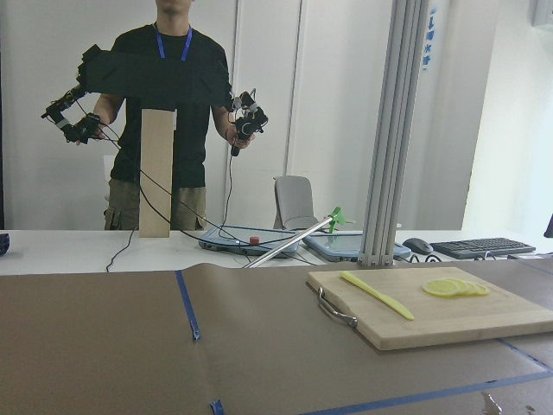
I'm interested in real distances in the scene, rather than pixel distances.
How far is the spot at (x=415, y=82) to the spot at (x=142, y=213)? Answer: 87 cm.
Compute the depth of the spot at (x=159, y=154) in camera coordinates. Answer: 123 cm.
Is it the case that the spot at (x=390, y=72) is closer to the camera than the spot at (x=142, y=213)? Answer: Yes.
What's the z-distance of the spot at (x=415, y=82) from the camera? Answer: 76 cm.
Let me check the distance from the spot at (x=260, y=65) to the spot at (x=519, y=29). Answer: 158 cm.
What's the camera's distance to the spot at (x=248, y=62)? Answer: 255 cm.
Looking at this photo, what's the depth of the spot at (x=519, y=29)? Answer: 240 cm.
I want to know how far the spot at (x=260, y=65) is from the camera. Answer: 257 cm.
